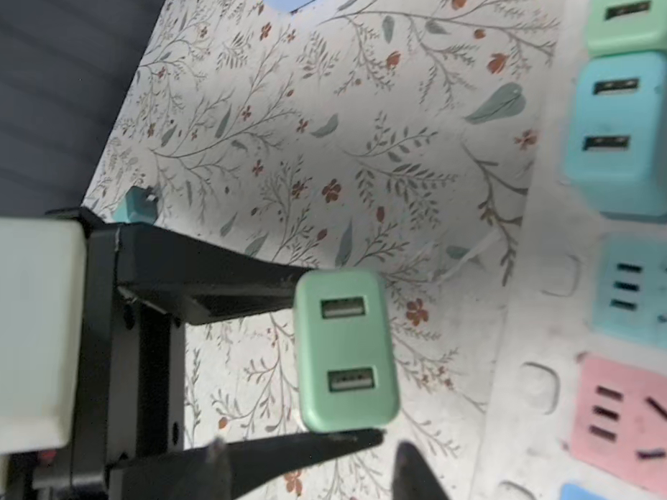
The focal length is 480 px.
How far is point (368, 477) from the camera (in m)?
0.257
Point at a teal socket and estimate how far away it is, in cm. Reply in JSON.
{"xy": [346, 369], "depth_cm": 12.9}
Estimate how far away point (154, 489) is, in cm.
12.8
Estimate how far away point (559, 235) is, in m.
0.194
